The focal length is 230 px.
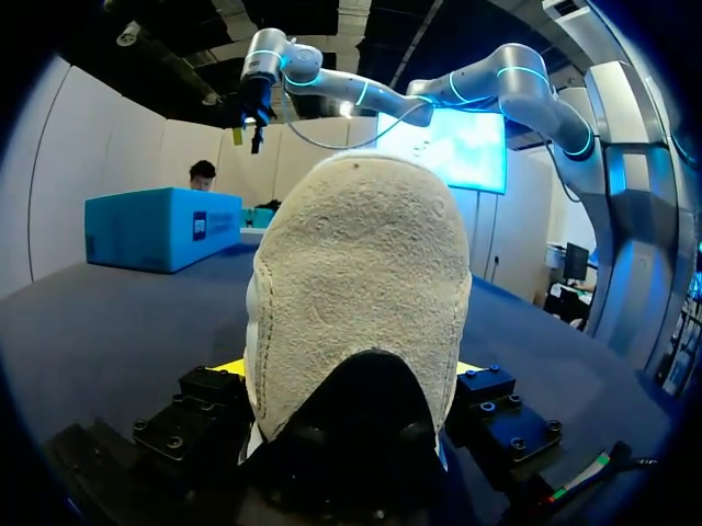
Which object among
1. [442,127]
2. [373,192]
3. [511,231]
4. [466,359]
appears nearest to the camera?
[373,192]

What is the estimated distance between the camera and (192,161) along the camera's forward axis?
1995mm

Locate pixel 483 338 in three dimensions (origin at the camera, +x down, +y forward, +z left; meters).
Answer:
(0.076, 0.215, -0.146)

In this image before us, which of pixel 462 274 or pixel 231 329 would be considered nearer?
pixel 462 274

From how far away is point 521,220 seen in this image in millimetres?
2046

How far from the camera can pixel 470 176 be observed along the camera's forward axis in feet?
4.582

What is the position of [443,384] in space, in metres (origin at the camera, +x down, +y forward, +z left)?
(0.034, 0.059, -0.028)

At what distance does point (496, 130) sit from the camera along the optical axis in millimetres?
1195

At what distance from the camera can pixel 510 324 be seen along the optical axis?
24.9 cm

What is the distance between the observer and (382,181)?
60 mm

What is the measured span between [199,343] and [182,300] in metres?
0.102

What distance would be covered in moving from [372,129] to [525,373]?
232.6 centimetres

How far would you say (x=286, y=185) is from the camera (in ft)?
7.576

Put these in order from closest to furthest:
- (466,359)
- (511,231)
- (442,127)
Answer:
(466,359)
(442,127)
(511,231)

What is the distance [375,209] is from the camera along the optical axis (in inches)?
2.36

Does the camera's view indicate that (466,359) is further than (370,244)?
Yes

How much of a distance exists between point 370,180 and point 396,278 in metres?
0.028

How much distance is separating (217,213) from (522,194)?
2.808 meters

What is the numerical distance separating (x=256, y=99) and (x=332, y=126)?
1.956 meters

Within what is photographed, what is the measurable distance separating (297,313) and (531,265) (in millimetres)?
3008

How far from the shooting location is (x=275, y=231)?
64 mm

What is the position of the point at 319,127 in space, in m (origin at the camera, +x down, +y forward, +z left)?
(-1.467, 2.088, 0.306)

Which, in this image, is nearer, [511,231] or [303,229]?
[303,229]
